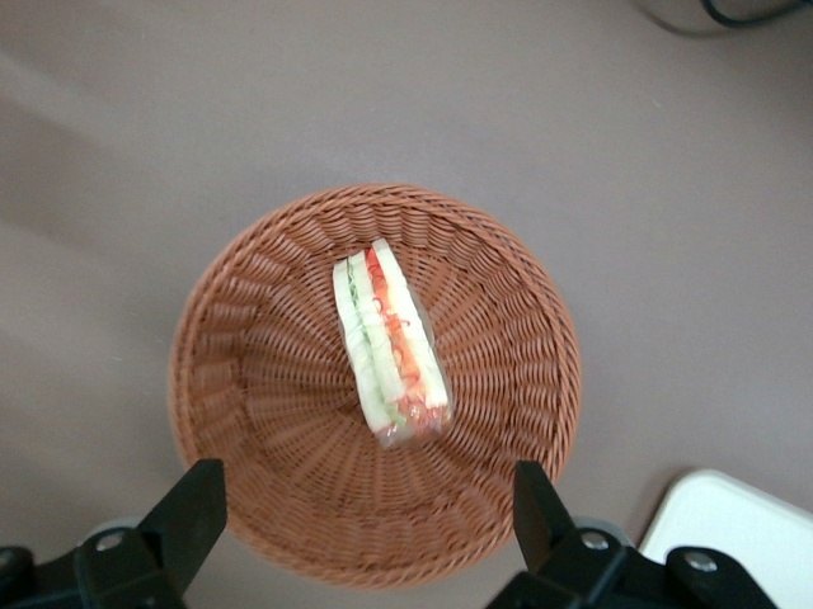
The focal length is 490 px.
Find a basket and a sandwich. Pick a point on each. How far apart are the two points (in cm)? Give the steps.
Basket: pixel (215, 330), depth ≈ 35.9 cm
Sandwich: pixel (388, 345), depth ≈ 29.2 cm
Difference across the image ≈ 12.9 cm
Depth difference = 35.9 - 29.2 = 6.7 cm
Total distance = √(difference across the image² + depth difference²) = √(12.9² + 6.7²) = 14.5 cm
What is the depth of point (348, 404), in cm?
39.1
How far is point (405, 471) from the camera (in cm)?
39.4
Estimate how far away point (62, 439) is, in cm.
39.3
